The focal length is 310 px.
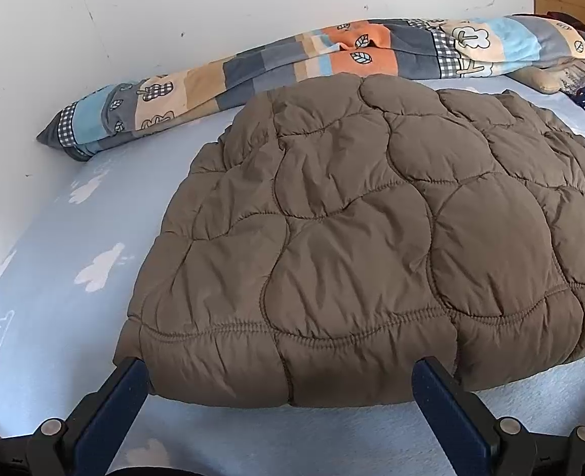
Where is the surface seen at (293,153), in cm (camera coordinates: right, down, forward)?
(0.1, -6.5, 23.4)

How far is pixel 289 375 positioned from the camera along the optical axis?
0.525 ft

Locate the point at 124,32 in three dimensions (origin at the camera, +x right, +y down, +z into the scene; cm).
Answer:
(-64.3, -83.5, 90.8)

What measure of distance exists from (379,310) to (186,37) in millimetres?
1231

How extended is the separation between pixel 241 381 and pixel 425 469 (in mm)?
139

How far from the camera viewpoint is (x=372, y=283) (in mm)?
165

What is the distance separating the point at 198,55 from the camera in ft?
3.353

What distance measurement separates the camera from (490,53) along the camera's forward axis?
0.563m

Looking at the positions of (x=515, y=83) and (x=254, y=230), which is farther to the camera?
(x=515, y=83)

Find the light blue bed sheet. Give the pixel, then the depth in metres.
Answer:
(45, 254), 0.471 metres

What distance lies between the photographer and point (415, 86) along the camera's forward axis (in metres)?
0.267

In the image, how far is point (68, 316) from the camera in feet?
1.097

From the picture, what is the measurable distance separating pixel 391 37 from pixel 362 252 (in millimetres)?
719

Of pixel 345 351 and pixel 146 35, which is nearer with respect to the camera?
pixel 345 351

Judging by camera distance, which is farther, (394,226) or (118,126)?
(118,126)

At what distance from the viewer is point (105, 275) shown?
38.1cm

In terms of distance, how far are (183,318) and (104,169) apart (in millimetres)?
737

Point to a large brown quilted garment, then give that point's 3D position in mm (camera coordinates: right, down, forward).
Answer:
(384, 245), at (53, 3, 176)

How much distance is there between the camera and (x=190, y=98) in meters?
0.725
